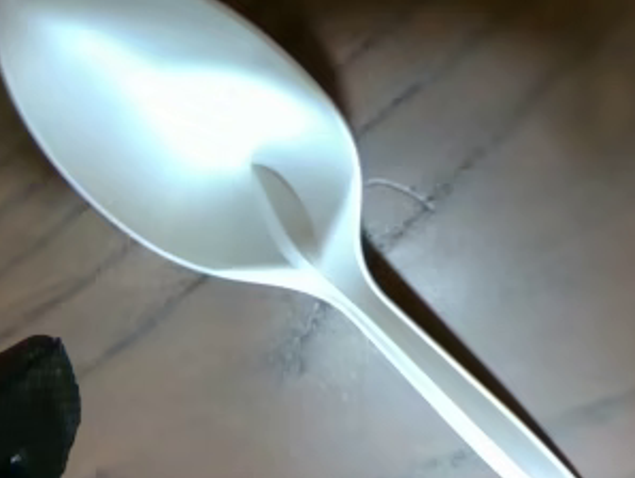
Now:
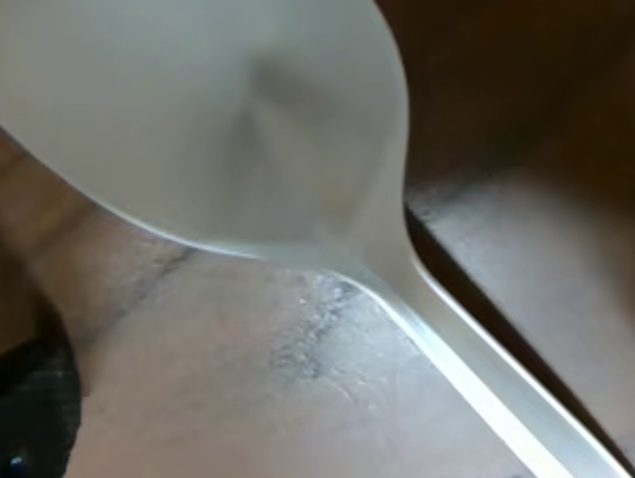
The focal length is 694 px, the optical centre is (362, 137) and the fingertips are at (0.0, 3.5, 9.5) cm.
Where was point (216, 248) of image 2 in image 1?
[224, 275]
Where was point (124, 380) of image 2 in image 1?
[152, 376]
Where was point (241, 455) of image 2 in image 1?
[243, 435]
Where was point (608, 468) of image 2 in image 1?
[534, 446]
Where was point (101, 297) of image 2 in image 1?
[138, 311]
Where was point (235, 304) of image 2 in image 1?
[239, 316]
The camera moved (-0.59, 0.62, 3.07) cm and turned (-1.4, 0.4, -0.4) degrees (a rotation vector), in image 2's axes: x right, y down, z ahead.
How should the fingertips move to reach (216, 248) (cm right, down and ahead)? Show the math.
In image 1: (224, 275)
Lens distortion: small
Corrected for the turn = (224, 275) rotated by (1.4, -0.4, 0.4) degrees = (219, 257)
Parallax in y = 257 - 248 = 9 px, too small to triangulate
Depth ≈ 8.2 cm
Right of the camera = (x - centre x) * depth / focal length = (216 - 362) * 8.2 / 694 = -1.7 cm
Down from the camera = (y - centre y) * depth / focal length = (248 - 137) * 8.2 / 694 = 1.3 cm
Offset = (right, down, depth) - fingertips = (-1.7, 1.3, 8.2) - (0.0, 3.5, 9.5) = (-1.7, -2.2, -1.3) cm
Would closing now pinch that exact spot? no
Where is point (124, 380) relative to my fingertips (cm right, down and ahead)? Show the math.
In image 1: (152, 376)
Lens distortion: small
Corrected for the turn = (152, 376) rotated by (1.4, -0.4, 0.4) degrees = (147, 356)
Parallax in y = 356 - 380 = -24 px
Pixels from centre = 356 - 137 = 219 px
Depth = (focal length * move down - pixels from centre * move ahead) / parallax = (694 * 0.62 - 219 * 3.07) / (-24) = (430.28 - 672.33) / (-24) = -242.05 / (-24) = 10.1 cm
Right of the camera = (x - centre x) * depth / focal length = (124 - 362) * 10.1 / 694 = -3.5 cm
Down from the camera = (y - centre y) * depth / focal length = (380 - 137) * 10.1 / 694 = 3.5 cm
Offset = (right, down, depth) - fingertips = (-3.5, 3.5, 10.1) - (0.0, 3.5, 9.5) = (-3.5, 0.0, 0.6) cm
Would closing now pinch that exact spot? maybe
